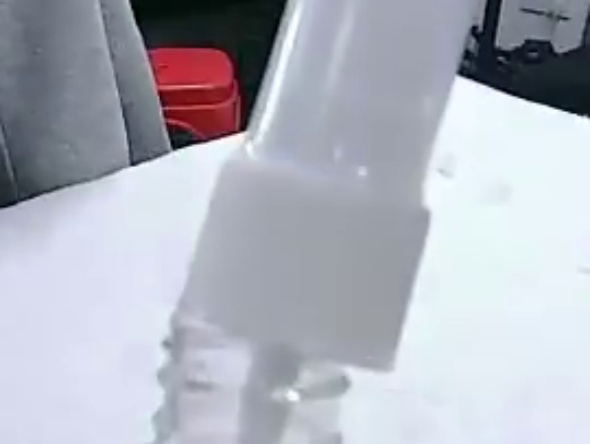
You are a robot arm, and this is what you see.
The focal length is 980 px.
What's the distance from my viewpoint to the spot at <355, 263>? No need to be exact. 10 cm
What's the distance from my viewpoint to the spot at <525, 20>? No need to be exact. 276 cm
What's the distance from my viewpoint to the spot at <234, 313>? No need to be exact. 10 cm
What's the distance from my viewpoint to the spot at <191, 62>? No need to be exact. 210 cm
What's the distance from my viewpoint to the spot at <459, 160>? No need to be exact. 65 cm
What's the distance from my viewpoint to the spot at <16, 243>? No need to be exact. 54 cm
